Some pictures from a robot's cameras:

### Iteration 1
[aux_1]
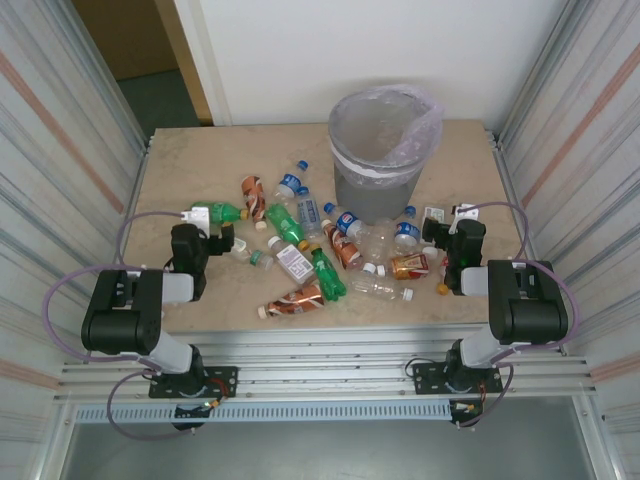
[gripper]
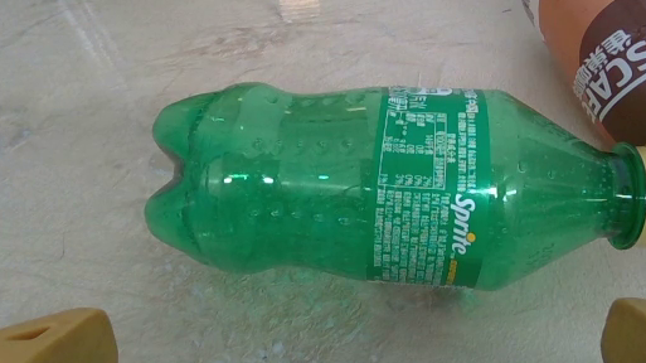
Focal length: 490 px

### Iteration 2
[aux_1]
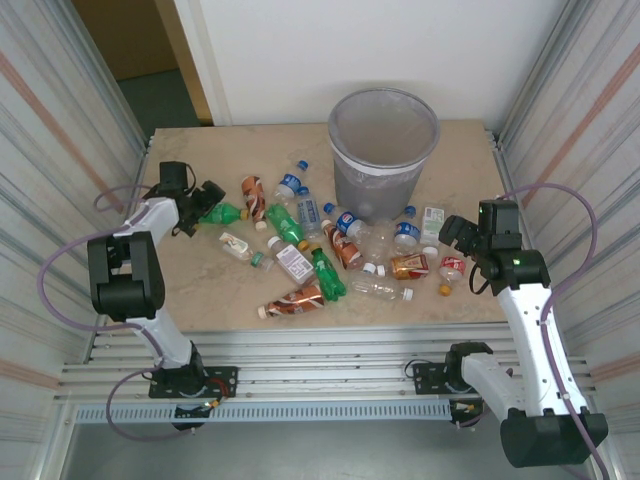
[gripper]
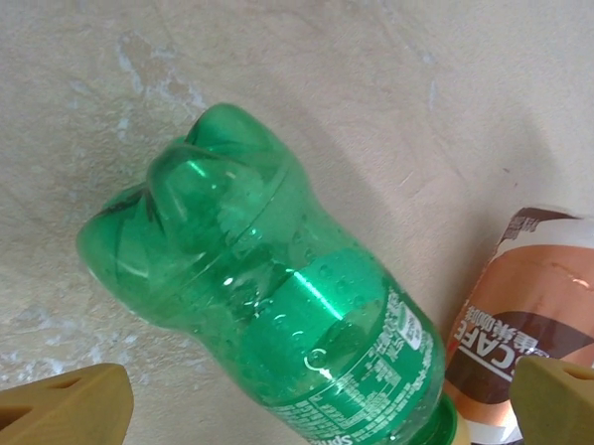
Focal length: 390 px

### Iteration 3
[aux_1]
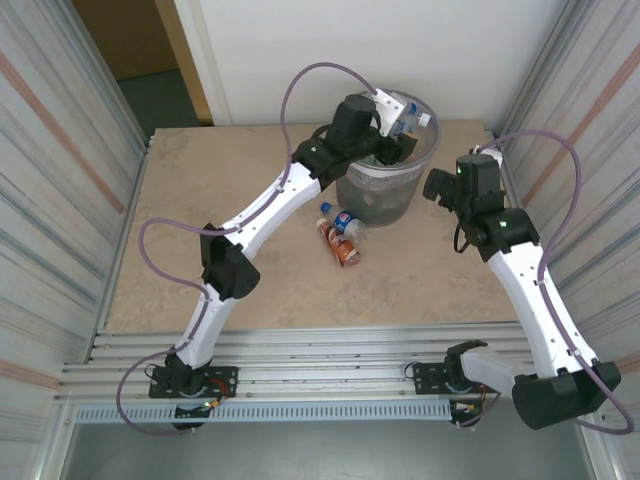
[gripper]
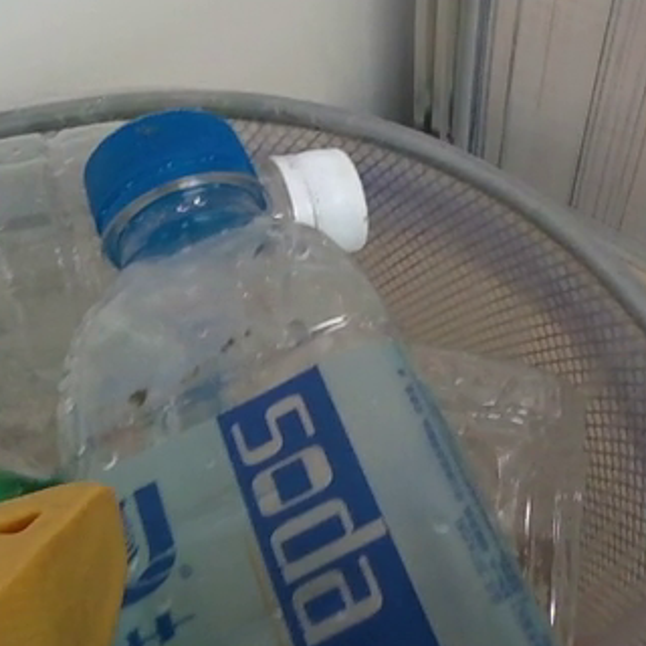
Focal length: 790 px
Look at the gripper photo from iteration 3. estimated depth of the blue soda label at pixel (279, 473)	10.3 centimetres
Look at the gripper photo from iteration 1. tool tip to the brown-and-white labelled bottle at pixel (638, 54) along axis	9.1 centimetres
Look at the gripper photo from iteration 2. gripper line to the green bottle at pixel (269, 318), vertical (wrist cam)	1.1 centimetres up
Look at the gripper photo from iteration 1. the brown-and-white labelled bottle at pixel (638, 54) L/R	right
